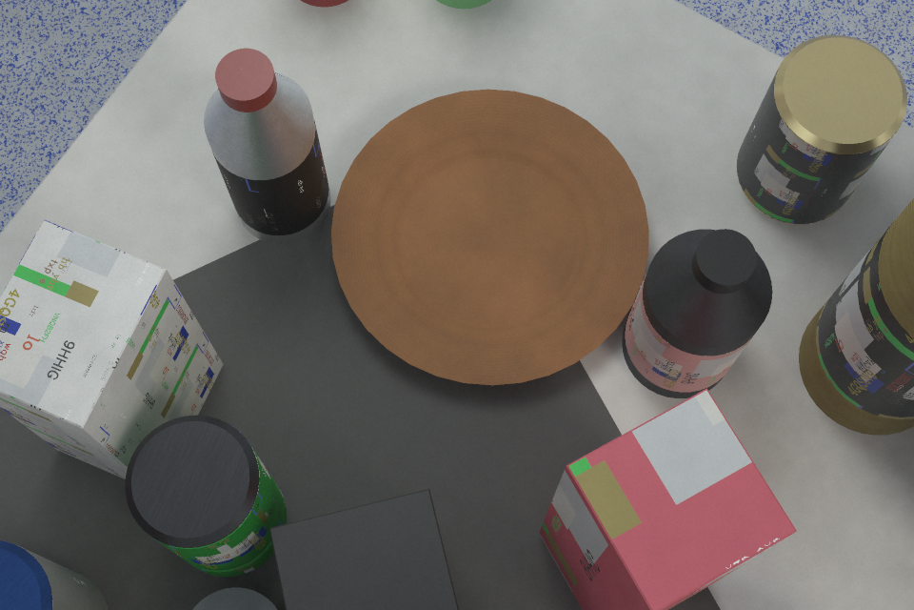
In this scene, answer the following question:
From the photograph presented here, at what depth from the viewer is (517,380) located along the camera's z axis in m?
0.763

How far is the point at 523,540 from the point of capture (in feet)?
2.463

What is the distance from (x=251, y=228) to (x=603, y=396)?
0.775ft

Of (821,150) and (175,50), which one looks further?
(175,50)

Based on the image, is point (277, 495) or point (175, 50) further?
point (175, 50)

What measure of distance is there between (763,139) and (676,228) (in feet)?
0.277

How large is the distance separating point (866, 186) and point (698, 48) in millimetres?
141

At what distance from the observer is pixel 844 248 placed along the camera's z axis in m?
0.810

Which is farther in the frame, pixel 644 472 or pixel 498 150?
pixel 498 150

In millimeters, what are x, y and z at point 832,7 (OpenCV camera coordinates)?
(550, -435, 1907)

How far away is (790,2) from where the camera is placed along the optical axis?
1909 millimetres

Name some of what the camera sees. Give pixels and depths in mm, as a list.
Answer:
- bottle [267,149]: 694 mm
- plate [489,236]: 807 mm

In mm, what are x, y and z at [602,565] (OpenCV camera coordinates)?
(68, 122, 608)

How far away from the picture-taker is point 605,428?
2.533 ft

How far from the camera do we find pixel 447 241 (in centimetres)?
80.5

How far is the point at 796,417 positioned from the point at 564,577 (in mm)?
169

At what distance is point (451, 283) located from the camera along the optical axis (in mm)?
797

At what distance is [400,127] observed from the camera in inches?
32.17
